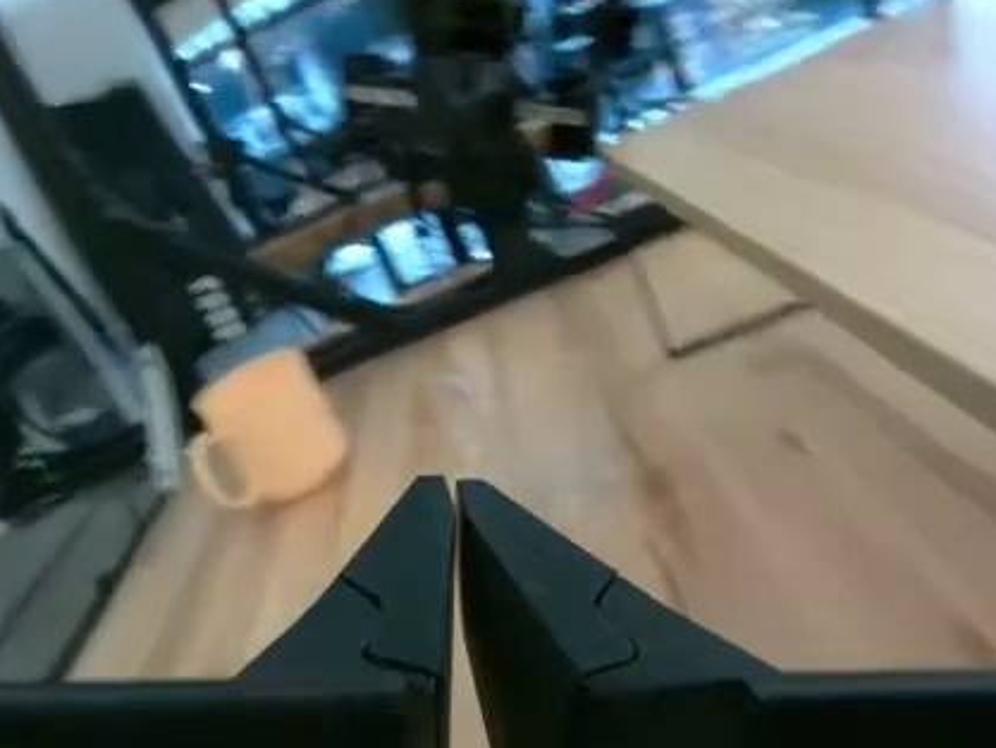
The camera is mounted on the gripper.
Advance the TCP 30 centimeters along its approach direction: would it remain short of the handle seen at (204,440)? yes
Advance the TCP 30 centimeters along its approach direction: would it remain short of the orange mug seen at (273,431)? yes
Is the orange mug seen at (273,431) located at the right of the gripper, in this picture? no
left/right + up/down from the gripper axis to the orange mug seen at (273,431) Aligning the claw with the orange mug seen at (273,431) in the gripper's frame takes 9.6 centimeters left and 16.8 centimeters down.
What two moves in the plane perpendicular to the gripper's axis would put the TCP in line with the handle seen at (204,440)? Aligning the claw with the handle seen at (204,440) in the gripper's frame takes 14.2 centimeters left and 17.0 centimeters down.
